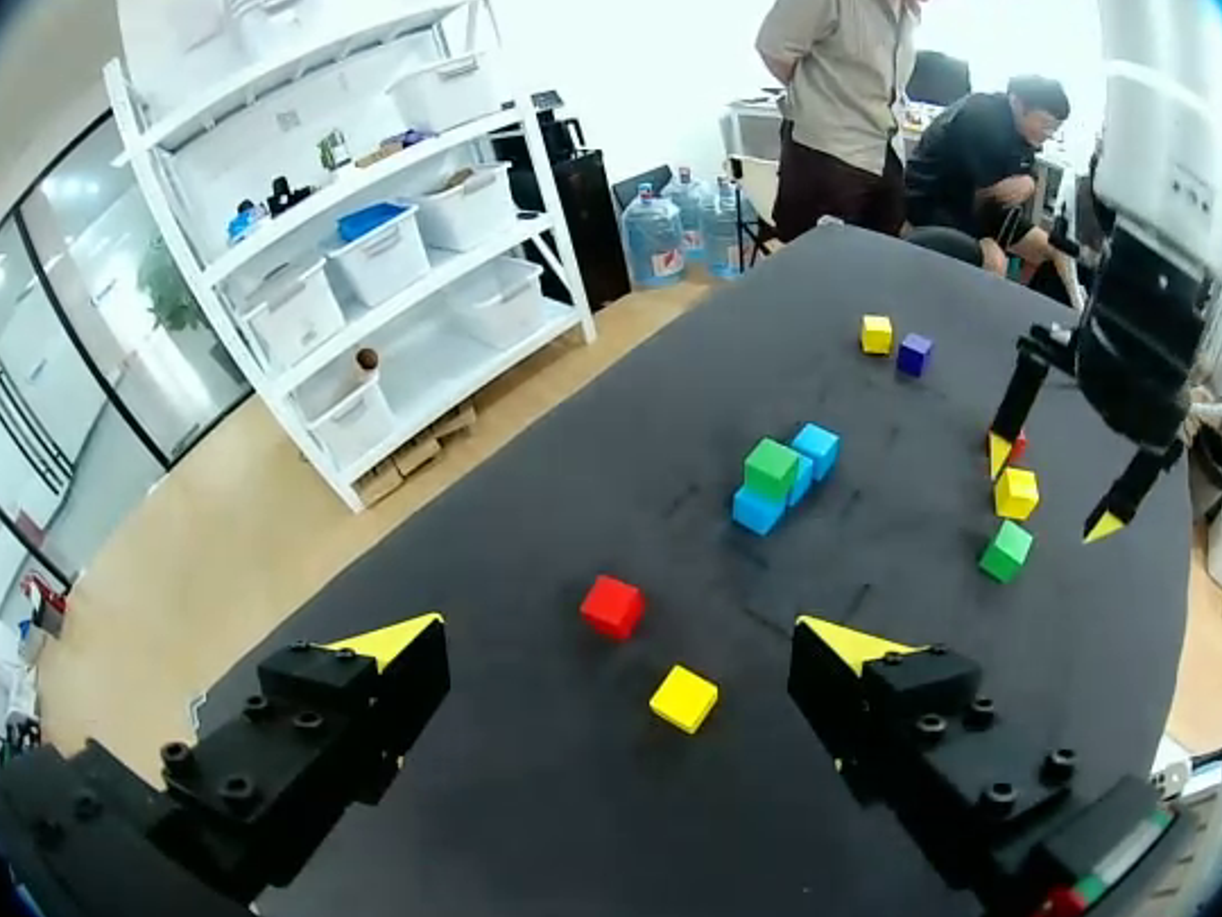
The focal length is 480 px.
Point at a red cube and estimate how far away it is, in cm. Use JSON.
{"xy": [612, 607], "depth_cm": 30.3}
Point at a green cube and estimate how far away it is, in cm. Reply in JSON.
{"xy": [1005, 553], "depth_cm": 25.3}
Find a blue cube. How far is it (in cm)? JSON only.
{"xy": [813, 440], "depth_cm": 36.4}
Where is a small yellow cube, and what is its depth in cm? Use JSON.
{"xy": [682, 700], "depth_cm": 25.1}
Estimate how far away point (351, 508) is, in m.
1.50
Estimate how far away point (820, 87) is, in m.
0.82
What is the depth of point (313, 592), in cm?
130.4
